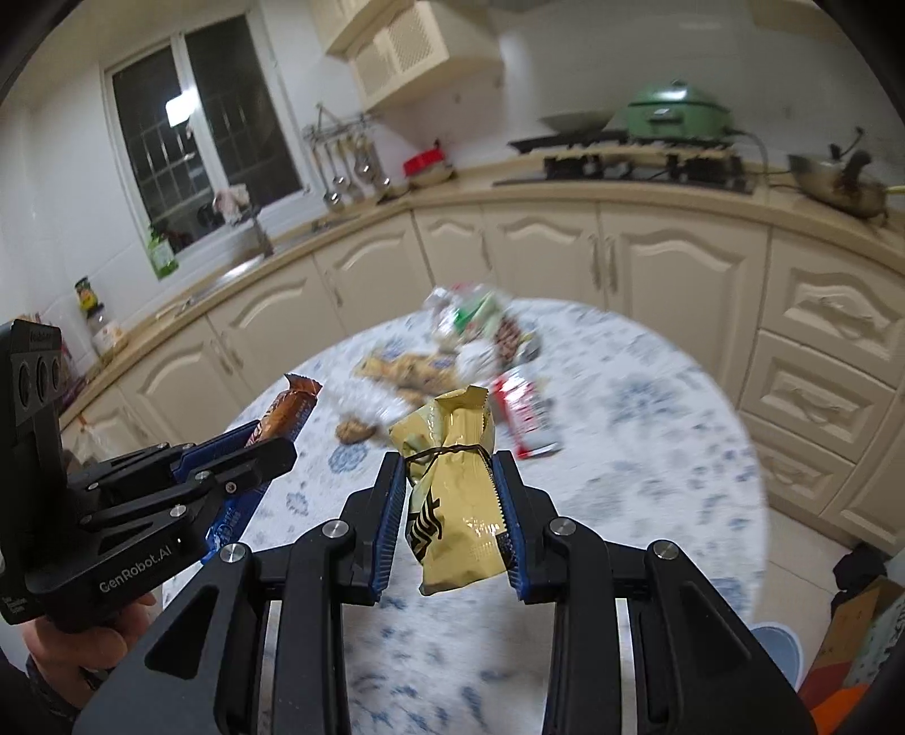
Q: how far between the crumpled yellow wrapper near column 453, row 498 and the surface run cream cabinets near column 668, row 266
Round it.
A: About 77 centimeters, straight-line.
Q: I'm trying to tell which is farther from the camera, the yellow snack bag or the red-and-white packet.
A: The yellow snack bag is further.
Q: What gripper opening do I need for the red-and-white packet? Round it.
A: I'd say 4 centimeters.
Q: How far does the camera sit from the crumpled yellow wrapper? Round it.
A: Estimated at 10 centimeters.
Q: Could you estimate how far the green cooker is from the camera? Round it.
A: Roughly 46 centimeters.
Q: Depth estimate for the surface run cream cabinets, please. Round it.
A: 63 centimeters.
